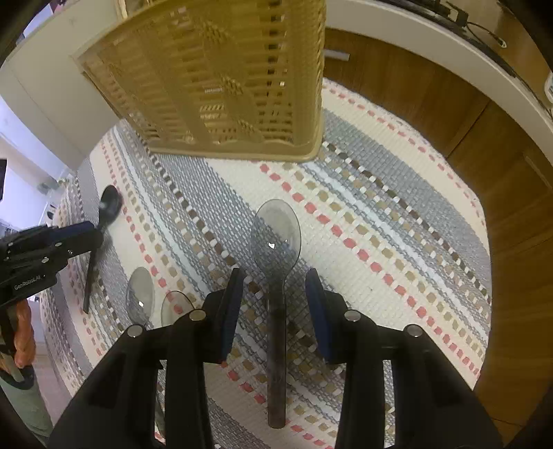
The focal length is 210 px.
Distance (pixel x=427, y=244, pixel x=391, y=309) (cm) = 5.9
distance between pixel x=284, y=388 and pixel x=423, y=303 (cm) = 11.7
Distance (pixel x=413, y=141, pixel x=413, y=88) (cm) = 14.5
